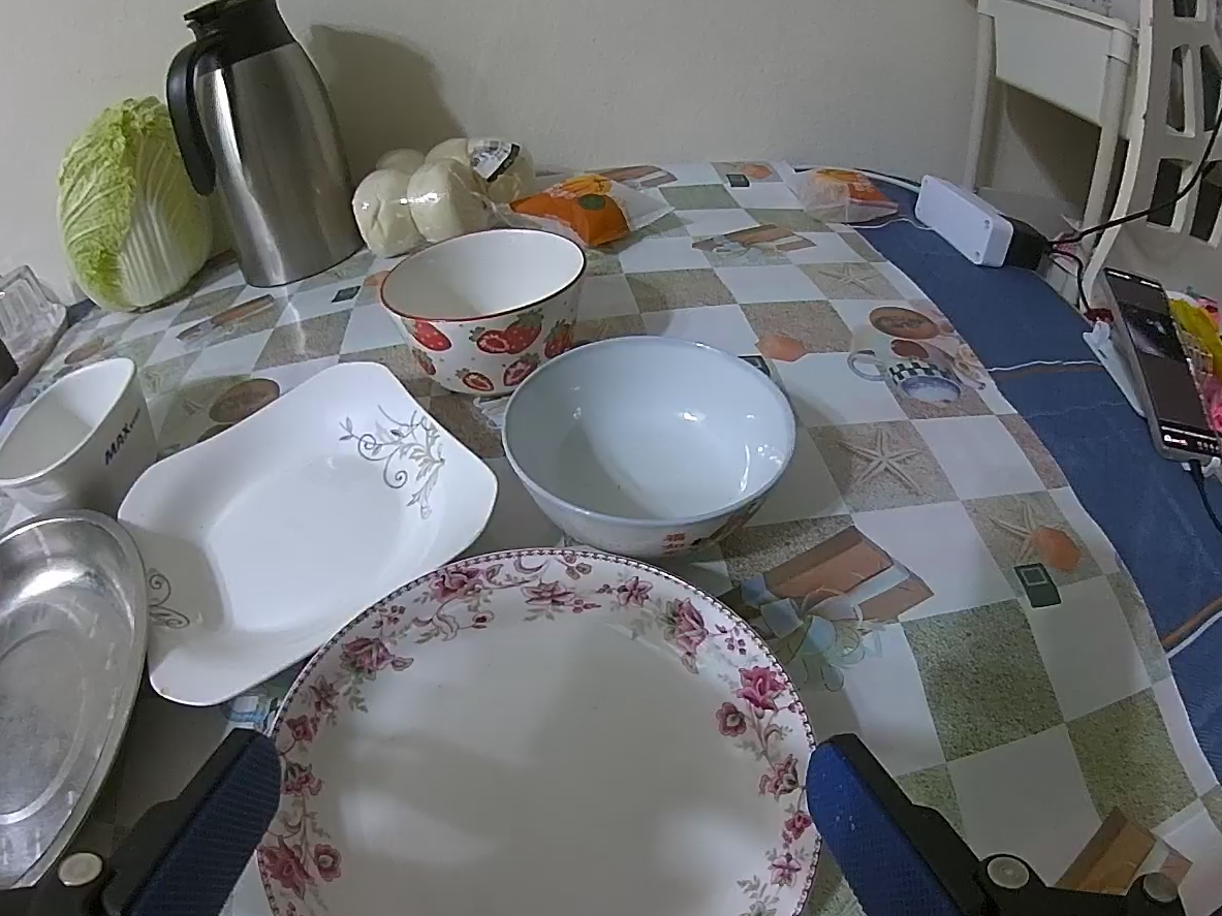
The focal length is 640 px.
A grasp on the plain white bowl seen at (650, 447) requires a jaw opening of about 114 mm.
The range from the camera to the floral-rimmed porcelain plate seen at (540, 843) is 193 mm.
